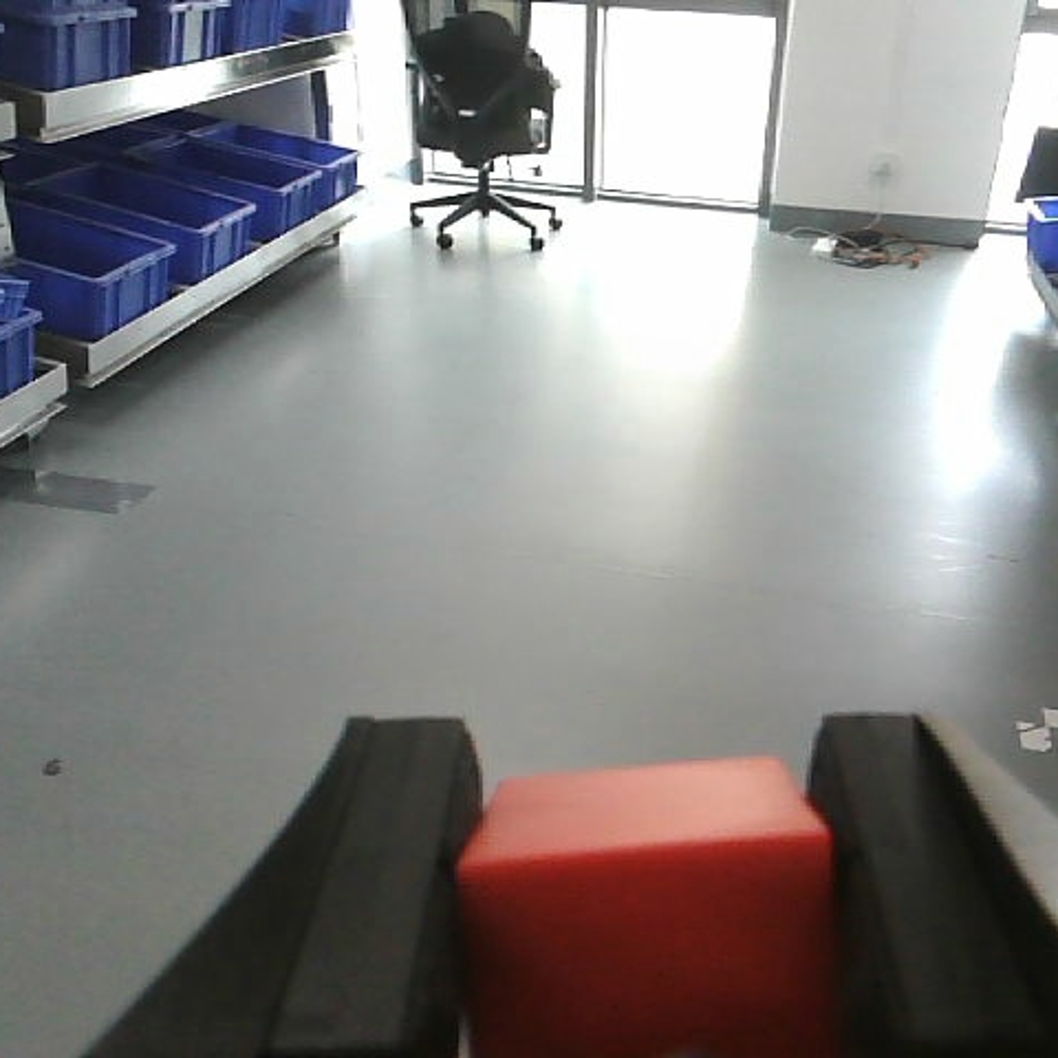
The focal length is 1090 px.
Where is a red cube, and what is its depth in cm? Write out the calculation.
Pixel: (651, 904)
Edge pixels: (464, 914), (832, 907)
Apparent size = √((832 − 464)² + (914 − 907)²) = 368 px
Real size ≈ 3.1 cm
Distance = focal length × real size ÷ apparent size = 1090 × 3.1 ÷ 368 = 9.2 cm
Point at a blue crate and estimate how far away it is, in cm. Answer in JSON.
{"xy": [78, 296], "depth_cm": 241.9}
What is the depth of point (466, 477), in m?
2.461
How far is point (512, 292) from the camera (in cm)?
375.5
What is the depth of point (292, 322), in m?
3.327
